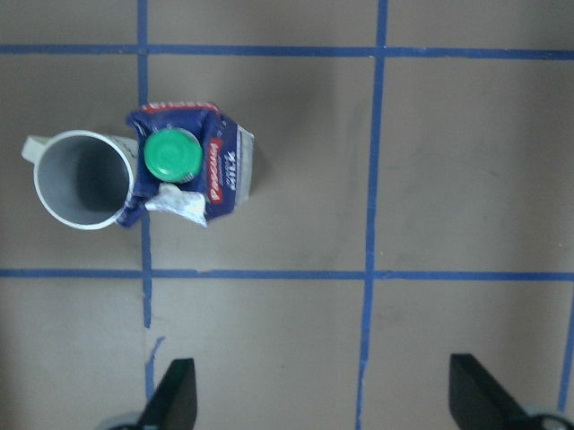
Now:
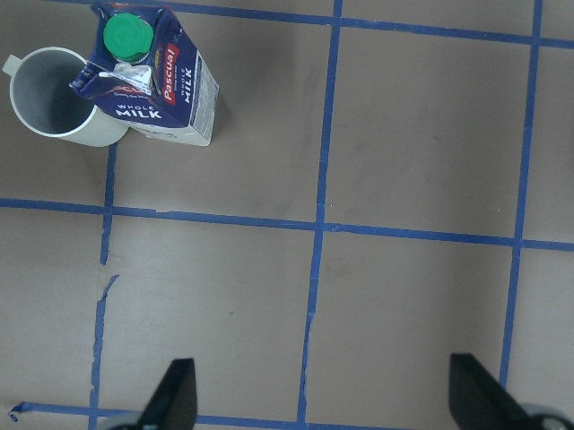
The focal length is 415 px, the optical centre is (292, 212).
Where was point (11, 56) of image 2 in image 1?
[30, 140]
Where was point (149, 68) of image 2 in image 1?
[201, 195]
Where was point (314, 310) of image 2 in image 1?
[366, 358]
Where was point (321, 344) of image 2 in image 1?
[376, 391]
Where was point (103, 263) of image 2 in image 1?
[147, 327]
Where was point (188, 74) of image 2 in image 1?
[231, 158]
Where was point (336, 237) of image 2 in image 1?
[388, 285]
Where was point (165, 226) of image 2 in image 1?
[208, 285]
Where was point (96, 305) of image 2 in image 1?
[144, 367]
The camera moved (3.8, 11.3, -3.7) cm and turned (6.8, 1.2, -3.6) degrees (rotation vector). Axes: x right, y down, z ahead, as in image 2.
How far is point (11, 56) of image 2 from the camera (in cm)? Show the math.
Match in image 1: (30, 140)
Lens distortion: small
Corrected for the turn = (30, 140) rotated by (-6.8, -1.2, 3.6) degrees = (25, 173)
Shift in y = 173 - 56 = 117 px
Pixels from centre = 173 - 212 = -39 px
Depth = (focal length × move down - pixels from centre × move ahead) / shift = (415 × 11.3 - (-39) × (-3.7)) / 117 = (4689.5 - 144.3) / 117 = 4545.2 / 117 = 38.8 cm
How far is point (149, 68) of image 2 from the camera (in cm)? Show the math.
Match in image 1: (201, 195)
Lens distortion: small
Corrected for the turn = (201, 195) rotated by (-6.8, -1.2, 3.6) degrees = (191, 238)
Shift in y = 238 - 68 = 170 px
Pixels from centre = 238 - 212 = 26 px
Depth = (focal length × move down - pixels from centre × move ahead) / shift = (415 × 11.3 - 26 × (-3.7)) / 170 = (4689.5 - (-96.2)) / 170 = 4785.7 / 170 = 28.2 cm
